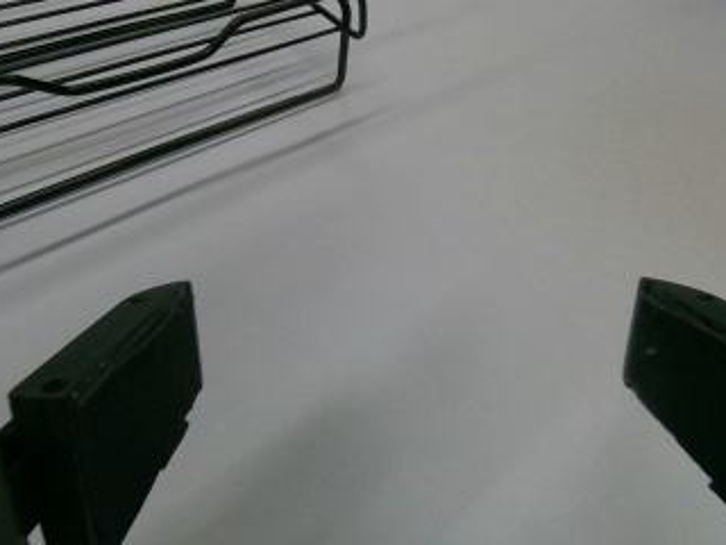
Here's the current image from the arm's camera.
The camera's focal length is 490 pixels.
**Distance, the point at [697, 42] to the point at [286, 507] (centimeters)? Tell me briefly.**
36.3 centimetres or so.

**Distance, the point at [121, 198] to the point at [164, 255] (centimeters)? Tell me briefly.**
3.6 centimetres or so.

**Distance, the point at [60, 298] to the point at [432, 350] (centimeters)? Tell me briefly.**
12.5 centimetres or so.

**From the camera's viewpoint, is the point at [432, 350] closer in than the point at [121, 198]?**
yes

